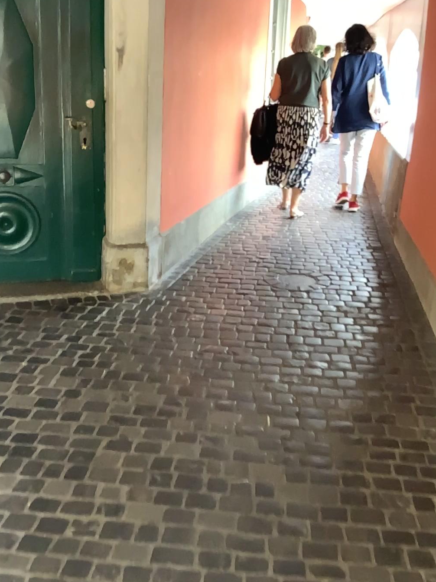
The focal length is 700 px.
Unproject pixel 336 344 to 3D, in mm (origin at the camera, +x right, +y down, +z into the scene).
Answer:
(615, 278, 3598)

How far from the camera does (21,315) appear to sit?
12.7 ft

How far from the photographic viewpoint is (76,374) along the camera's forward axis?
322cm

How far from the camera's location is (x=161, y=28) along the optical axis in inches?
154

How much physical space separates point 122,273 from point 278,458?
74.5 inches

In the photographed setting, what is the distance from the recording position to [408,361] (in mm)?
3436

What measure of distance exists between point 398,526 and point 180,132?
9.53ft

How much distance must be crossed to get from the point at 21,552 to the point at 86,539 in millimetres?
191

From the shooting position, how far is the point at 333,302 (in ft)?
13.6

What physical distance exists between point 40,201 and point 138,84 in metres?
0.88

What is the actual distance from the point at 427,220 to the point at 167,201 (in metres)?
1.61

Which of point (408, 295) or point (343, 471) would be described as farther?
point (408, 295)

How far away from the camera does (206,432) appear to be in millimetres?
2780

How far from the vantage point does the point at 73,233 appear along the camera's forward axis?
420cm

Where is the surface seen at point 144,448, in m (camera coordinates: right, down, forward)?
(-0.28, 0.59, 2.66)

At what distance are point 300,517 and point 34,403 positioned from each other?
1258 millimetres

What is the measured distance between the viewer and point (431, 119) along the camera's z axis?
417cm

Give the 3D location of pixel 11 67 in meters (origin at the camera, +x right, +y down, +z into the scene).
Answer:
(-1.13, -1.22, 3.81)

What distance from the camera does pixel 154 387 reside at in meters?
3.13
